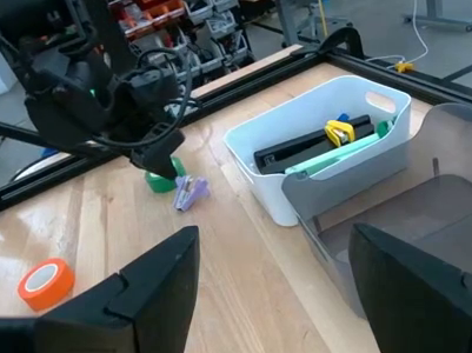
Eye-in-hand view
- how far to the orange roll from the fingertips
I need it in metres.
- It measures 0.440 metres.
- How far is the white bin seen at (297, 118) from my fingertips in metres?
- Around 0.418 metres to the white bin.
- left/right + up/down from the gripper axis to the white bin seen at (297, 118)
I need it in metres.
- It's 0.069 metres right and 0.053 metres down in the gripper's frame.
